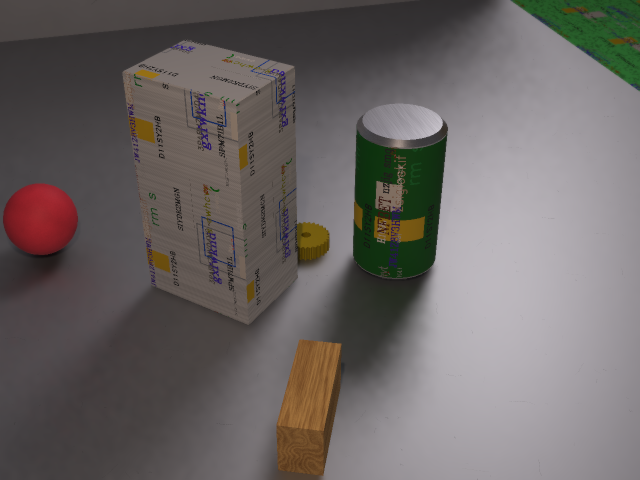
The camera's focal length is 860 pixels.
Q1. Give the depth of the ball located at (40, 219) relative to the camera. (Unit: cm) Answer in a sentence.
A1. I'd estimate 66.0 centimeters.

Q2. Determine whether the gear located at (312, 240) is located at a distance greater than 30 centimeters from the camera. Yes or no?
A2. yes

Q3. Please estimate how far the block located at (309, 408) lies from the spot at (618, 303). (Unit: cm) Tell me briefly.
A3. About 27.5 centimeters apart.

Q4. Is the separation between the block located at (309, 408) and the camera under 30 centimeters? Yes or no?
A4. no

Q5. what is distance of the spot at (208, 145) to the camera
(Unit: cm) Tell me briefly.
A5. 55.4 centimeters, roughly.

